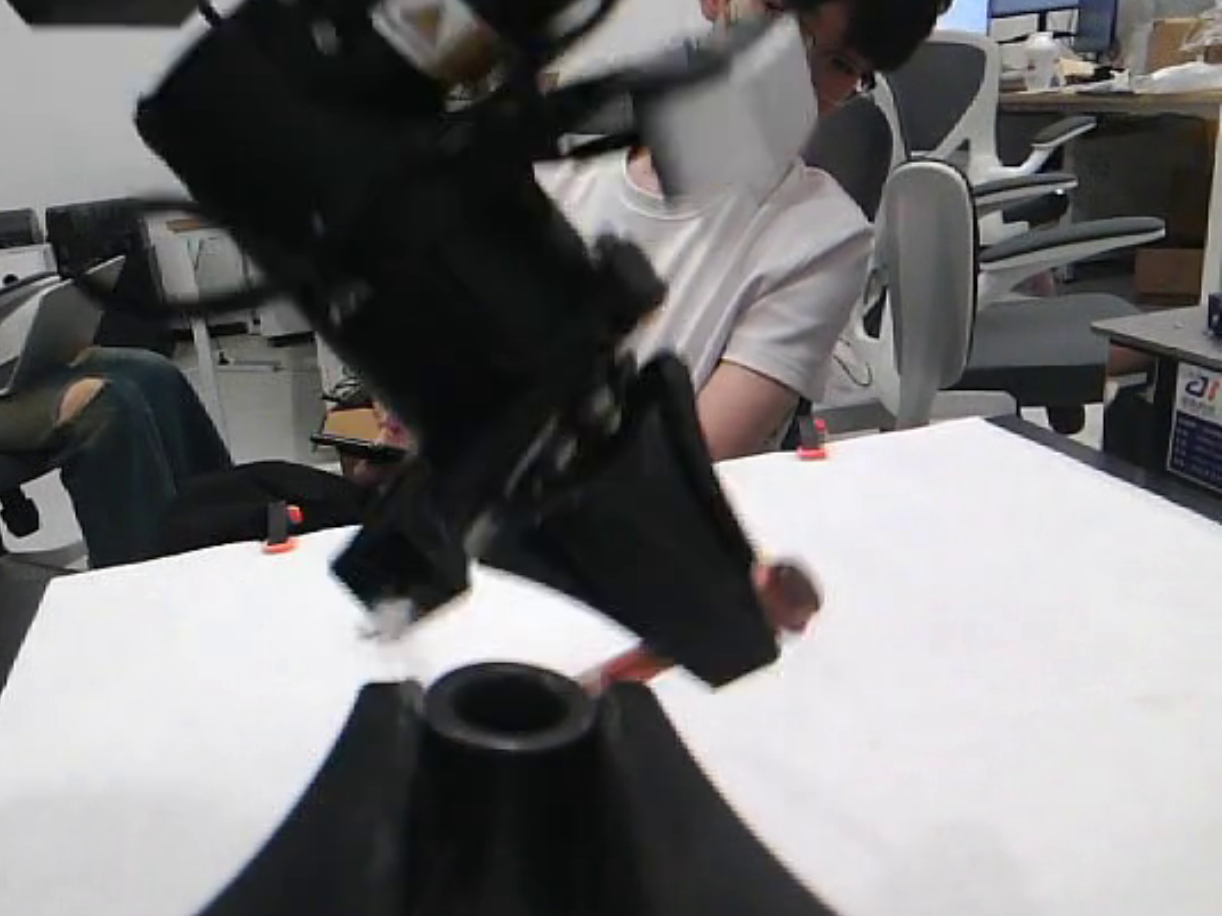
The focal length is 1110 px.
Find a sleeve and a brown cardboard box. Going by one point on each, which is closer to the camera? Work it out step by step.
Sleeve: pixel (782, 339), depth: about 99.4 cm
Brown cardboard box: pixel (1168, 272), depth: about 311.8 cm
Depths: 99.4 < 311.8
Closer to the camera: sleeve
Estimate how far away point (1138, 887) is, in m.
0.33
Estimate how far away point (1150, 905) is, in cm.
32.6
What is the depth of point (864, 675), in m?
0.47
